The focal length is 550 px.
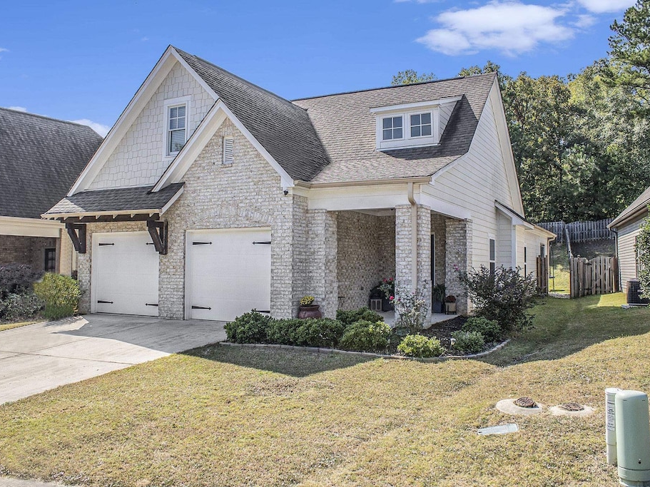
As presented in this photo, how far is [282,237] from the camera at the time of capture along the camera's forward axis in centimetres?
1295

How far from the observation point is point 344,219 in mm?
15556

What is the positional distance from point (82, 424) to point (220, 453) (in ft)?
6.73

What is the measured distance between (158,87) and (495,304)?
11.1m

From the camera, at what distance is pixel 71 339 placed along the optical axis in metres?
12.1

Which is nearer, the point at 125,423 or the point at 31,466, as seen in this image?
the point at 31,466

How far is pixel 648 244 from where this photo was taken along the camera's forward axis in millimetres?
10391

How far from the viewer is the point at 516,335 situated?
12.4 metres

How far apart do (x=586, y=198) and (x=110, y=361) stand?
3295cm

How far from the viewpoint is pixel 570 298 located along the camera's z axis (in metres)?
22.7

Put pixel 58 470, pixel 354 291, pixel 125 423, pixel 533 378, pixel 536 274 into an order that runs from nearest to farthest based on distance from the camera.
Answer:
pixel 58 470 → pixel 125 423 → pixel 533 378 → pixel 354 291 → pixel 536 274

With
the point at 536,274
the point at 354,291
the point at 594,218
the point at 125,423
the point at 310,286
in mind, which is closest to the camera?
the point at 125,423

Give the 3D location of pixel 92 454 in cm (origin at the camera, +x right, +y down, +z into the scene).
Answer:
(-235, 213, 554)

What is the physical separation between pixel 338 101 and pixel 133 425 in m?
14.2

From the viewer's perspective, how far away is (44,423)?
647cm

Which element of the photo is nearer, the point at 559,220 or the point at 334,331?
the point at 334,331

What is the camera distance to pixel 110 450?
5.64 meters

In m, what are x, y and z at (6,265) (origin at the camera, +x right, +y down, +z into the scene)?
(-10.16, 0.70, 17.52)

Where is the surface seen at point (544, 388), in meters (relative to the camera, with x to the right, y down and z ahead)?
(2.84, 1.88, 7.02)

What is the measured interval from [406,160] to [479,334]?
16.5 ft

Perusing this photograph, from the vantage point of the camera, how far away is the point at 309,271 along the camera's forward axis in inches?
528

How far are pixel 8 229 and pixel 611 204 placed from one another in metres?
32.3

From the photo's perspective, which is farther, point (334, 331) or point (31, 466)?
point (334, 331)
